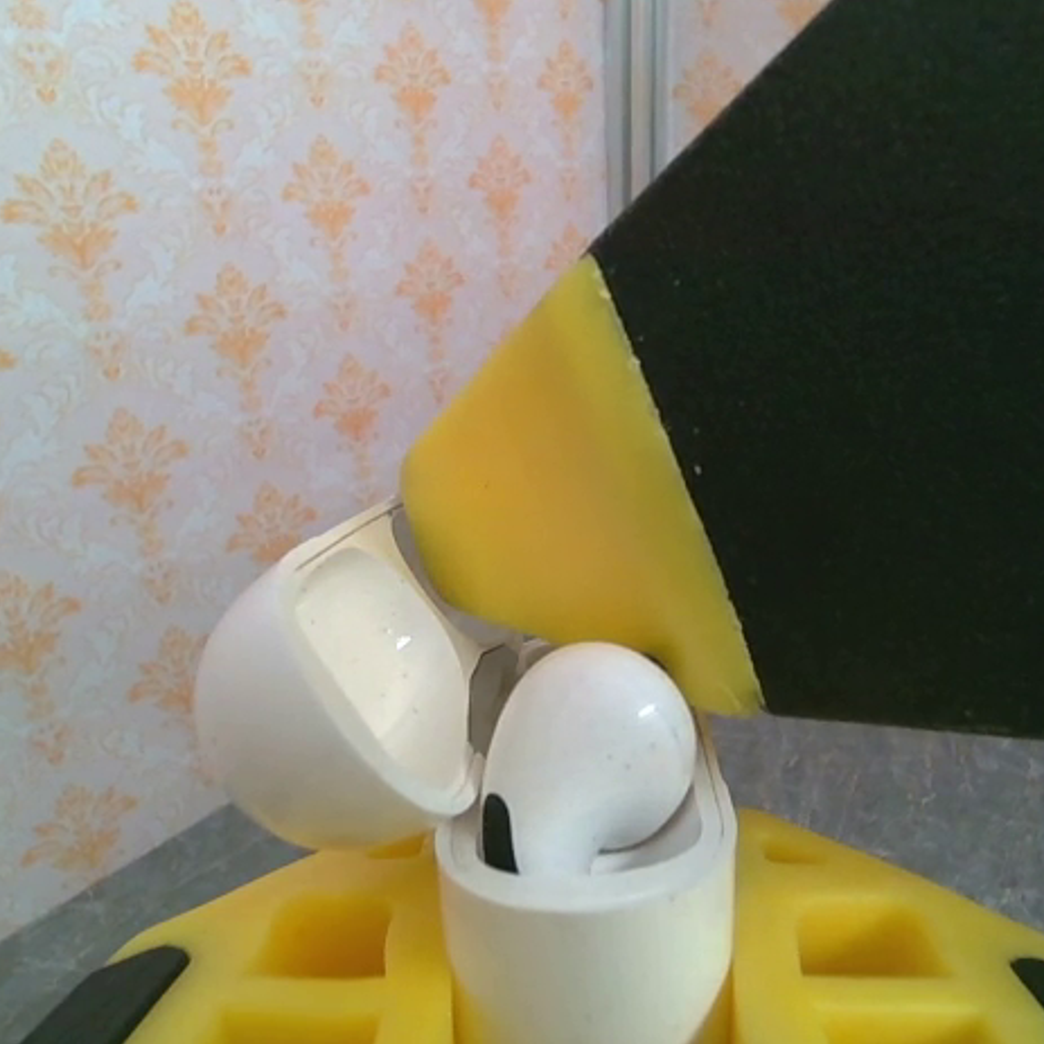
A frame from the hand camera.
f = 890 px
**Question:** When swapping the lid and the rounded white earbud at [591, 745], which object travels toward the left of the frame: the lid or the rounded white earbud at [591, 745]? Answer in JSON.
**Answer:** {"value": "the rounded white earbud"}

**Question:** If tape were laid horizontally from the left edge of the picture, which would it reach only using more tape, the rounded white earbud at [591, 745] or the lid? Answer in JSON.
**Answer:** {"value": "the rounded white earbud"}

